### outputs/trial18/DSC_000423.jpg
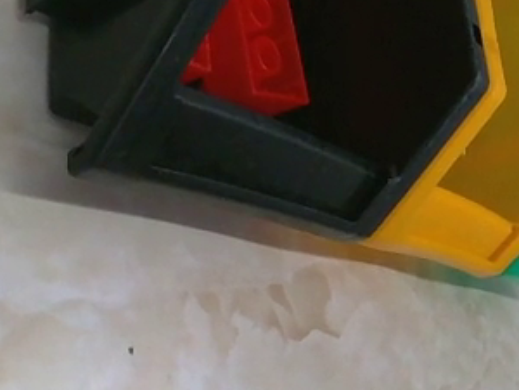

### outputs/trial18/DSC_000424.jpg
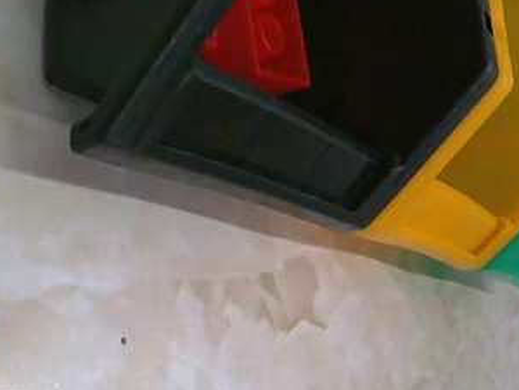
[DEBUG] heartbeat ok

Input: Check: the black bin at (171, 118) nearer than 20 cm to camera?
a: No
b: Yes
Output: b
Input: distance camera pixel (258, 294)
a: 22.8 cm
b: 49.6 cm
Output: a
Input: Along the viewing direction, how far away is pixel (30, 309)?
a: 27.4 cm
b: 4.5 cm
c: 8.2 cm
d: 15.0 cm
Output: d
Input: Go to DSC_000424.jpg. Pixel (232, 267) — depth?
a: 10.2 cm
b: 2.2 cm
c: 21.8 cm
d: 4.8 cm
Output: c
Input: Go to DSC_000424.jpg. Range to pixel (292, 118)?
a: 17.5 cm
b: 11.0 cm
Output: a
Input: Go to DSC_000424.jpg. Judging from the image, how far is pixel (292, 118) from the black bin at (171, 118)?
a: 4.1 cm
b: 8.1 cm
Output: a
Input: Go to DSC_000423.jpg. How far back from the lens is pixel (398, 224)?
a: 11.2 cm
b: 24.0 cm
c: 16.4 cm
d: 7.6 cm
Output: b
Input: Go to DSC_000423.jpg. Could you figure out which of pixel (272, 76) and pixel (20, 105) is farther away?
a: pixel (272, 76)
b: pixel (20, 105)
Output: a
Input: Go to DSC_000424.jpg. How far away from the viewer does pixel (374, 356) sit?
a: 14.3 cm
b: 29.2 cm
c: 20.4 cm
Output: b
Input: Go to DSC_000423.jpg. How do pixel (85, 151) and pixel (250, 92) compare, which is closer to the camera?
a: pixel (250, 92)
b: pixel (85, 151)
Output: b
